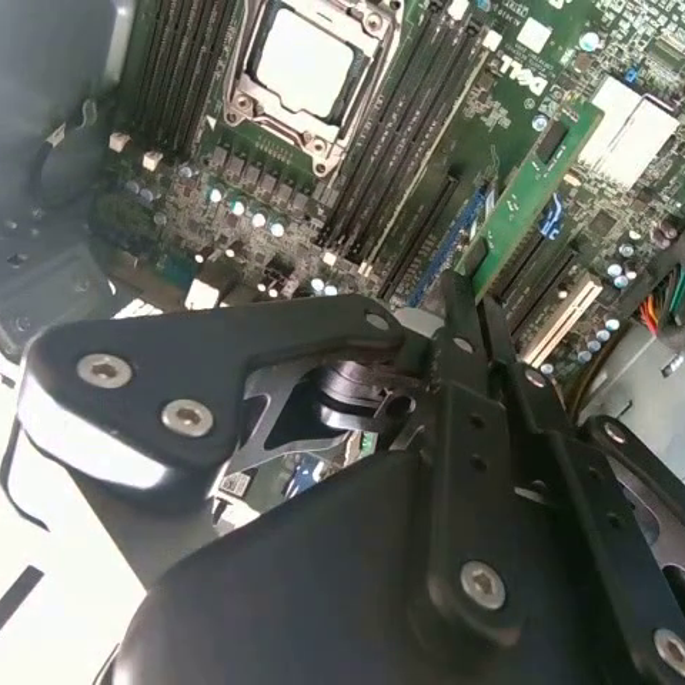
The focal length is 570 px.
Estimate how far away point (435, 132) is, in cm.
30.6
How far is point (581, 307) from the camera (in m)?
0.333
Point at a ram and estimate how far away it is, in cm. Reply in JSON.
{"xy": [537, 193], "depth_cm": 15.7}
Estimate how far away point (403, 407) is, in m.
0.119
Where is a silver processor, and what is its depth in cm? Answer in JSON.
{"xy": [303, 60], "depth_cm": 29.0}
